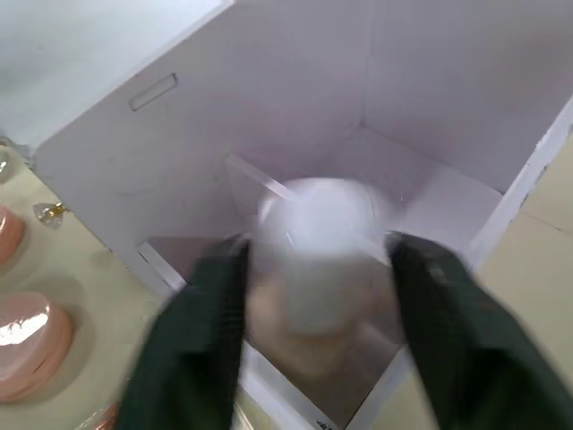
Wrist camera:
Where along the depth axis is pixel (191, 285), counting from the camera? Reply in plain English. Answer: I'd estimate 0.068 metres.
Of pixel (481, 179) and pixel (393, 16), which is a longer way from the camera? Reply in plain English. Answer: Pixel (481, 179) sits farther back.
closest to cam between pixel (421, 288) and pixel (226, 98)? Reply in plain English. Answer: Pixel (421, 288) sits closer.
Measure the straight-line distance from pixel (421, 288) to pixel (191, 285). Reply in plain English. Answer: About 0.047 metres, straight-line.
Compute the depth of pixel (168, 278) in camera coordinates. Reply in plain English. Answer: Looks like 0.132 metres.
